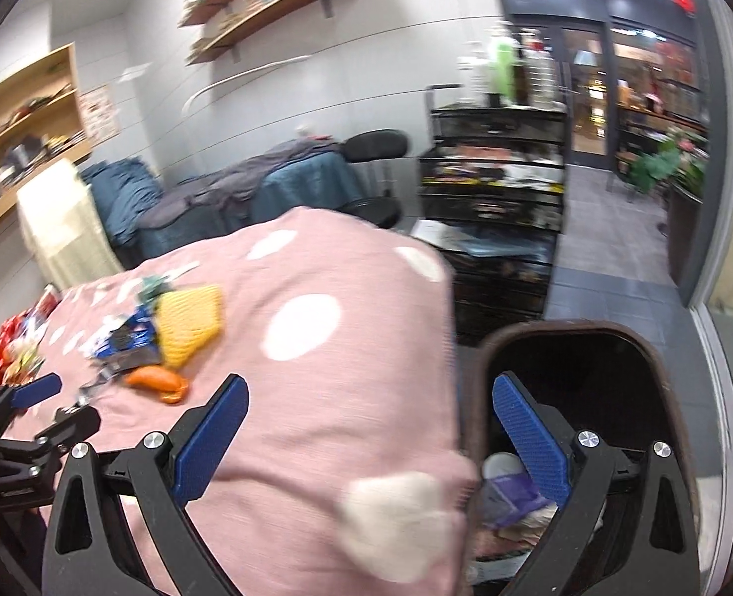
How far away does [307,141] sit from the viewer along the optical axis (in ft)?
3.842

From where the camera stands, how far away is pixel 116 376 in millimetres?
266

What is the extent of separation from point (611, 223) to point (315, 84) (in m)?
2.304

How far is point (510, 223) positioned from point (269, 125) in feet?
4.824

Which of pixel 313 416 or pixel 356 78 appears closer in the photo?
pixel 313 416

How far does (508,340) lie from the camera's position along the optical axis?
273mm

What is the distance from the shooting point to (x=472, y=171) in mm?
571

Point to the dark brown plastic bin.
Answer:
[658,370]

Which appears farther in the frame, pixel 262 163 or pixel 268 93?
pixel 268 93

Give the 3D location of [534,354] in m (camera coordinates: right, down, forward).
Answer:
(0.176, 0.060, 0.283)

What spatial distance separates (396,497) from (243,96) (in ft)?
6.393

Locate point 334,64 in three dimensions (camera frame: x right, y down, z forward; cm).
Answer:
(-15.1, -105.4, 108.3)

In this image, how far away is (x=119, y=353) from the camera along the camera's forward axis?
0.824 feet

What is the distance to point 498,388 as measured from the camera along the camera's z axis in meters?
0.106

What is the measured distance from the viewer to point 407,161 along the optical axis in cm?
122.6

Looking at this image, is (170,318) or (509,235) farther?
(509,235)

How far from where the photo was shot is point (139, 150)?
206.3 cm

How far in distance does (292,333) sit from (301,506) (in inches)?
5.69
